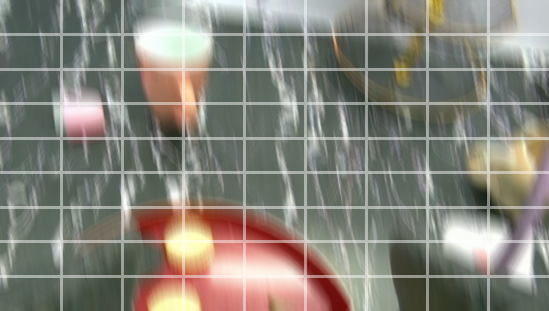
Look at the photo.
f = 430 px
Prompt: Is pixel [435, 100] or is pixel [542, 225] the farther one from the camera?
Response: pixel [435, 100]

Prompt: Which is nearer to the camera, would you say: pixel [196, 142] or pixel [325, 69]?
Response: pixel [196, 142]

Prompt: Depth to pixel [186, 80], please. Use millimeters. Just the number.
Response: 461

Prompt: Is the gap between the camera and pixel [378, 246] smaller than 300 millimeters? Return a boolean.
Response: False

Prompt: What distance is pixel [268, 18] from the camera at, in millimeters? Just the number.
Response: 706

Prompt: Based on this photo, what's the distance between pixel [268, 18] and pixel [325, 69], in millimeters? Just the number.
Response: 138

